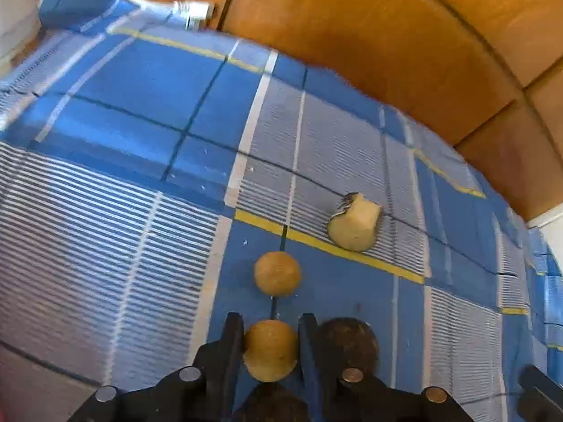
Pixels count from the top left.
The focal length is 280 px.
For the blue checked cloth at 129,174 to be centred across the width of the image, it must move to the right.
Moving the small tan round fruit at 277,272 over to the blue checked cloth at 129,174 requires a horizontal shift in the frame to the left.
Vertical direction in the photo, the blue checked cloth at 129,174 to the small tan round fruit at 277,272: down.
